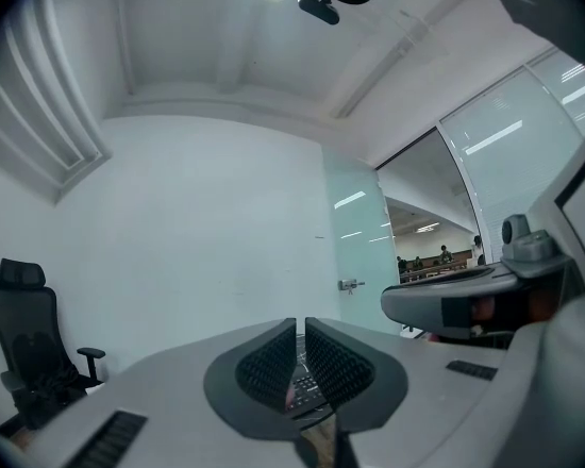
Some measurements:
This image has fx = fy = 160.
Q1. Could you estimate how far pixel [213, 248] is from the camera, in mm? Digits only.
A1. 1017

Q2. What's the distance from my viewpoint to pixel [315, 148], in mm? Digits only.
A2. 1632

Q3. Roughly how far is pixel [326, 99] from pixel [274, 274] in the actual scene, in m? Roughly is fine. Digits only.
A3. 2.63

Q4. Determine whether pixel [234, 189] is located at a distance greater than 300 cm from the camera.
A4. no

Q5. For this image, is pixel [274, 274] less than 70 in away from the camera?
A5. yes

